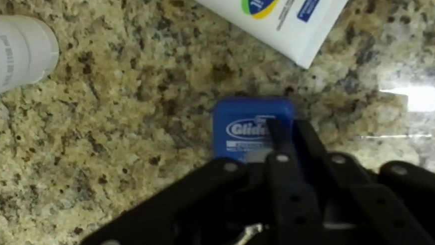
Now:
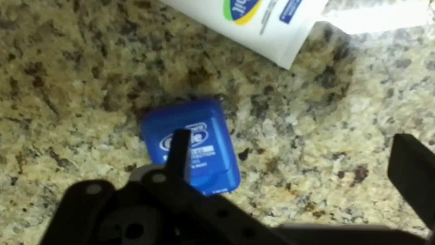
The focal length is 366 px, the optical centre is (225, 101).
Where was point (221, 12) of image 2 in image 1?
[240, 5]
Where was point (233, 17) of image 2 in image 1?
[251, 11]
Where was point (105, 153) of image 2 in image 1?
[133, 142]
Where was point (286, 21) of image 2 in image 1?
[305, 19]
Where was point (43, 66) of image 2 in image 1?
[92, 55]
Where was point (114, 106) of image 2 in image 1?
[145, 96]
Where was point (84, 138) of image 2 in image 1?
[117, 125]
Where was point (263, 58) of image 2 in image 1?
[283, 57]
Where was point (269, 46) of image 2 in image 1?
[288, 43]
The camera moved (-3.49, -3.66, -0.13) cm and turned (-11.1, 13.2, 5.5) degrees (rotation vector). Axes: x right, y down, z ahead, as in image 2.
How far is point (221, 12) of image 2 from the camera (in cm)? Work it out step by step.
In image 1: (240, 5)
Lens distortion: small
With the camera's turn undone = (240, 5) rotated by (11.1, -13.2, -5.5) degrees = (139, -76)
Parallax in y = -76 - 12 = -88 px
Pixels from centre = -76 - 101 = -177 px
Depth = (focal length * move down - pixels from centre * move ahead) / parallax = (366 * (-3.66) - (-177) * (-0.13)) / (-88) = (-1339.56 - 23.01) / (-88) = -1362.57 / (-88) = 15.5 cm
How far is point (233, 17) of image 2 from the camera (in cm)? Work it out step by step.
In image 1: (251, 11)
Lens distortion: small
With the camera's turn undone = (251, 11) rotated by (11.1, -13.2, -5.5) degrees = (152, -69)
Parallax in y = -69 - 17 = -86 px
Pixels from centre = -69 - 101 = -170 px
Depth = (focal length * move down - pixels from centre * move ahead) / parallax = (366 * (-3.66) - (-170) * (-0.13)) / (-86) = (-1339.56 - 22.1) / (-86) = -1361.66 / (-86) = 15.8 cm
